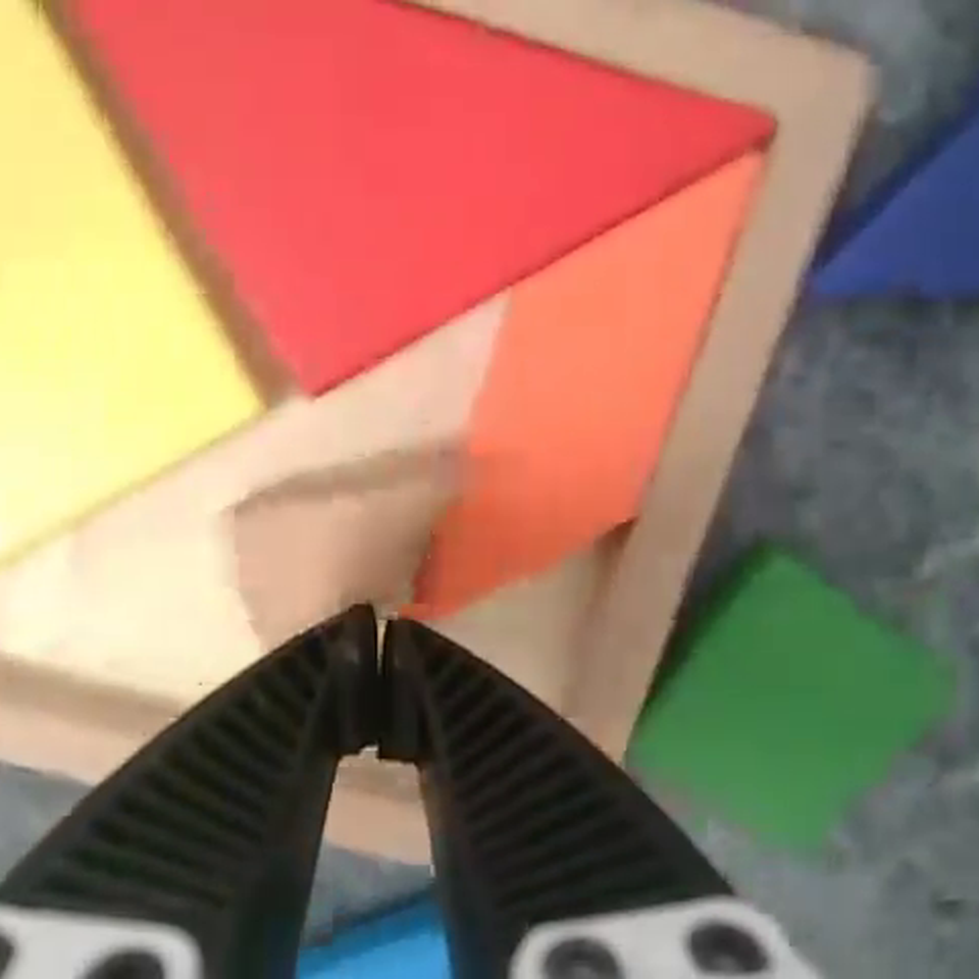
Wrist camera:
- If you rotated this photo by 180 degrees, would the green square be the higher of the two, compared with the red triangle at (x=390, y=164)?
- yes
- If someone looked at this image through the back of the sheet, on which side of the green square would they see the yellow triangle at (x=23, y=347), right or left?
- right
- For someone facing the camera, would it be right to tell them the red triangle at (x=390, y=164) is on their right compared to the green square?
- yes
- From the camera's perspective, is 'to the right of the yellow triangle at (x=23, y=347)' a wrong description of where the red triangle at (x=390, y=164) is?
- no
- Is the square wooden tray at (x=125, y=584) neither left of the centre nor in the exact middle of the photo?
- no
